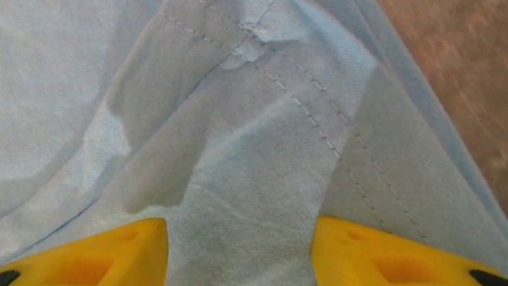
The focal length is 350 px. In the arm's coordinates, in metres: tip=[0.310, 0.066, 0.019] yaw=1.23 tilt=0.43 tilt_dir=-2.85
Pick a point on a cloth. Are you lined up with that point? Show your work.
Cloth: pixel (167, 65)
Where the gripper would land: (244, 229)
Error right in the picture ≈ -0.021 m
Error up in the picture ≈ 0.045 m
Picture right, in the arm's axes = (cos(yaw), sin(yaw)) = (cos(1.23), sin(1.23)) = (0.334, 0.942)
Picture up, in the arm's axes = (-sin(yaw), cos(yaw)) = (-0.942, 0.334)
Move = error right × picture right + error up × picture up = -0.021 × (0.334, 0.942) + 0.045 × (-0.942, 0.334) = (-0.049, -0.005) m
New position = tip + move = (0.310, 0.066) + (-0.049, -0.005) = (0.261, 0.061) m
Length of the move = √((-0.049)² + (-0.005)²) = 0.049 m
Lined up (within 0.02 m)? 0.049 ≥ 0.02, so no
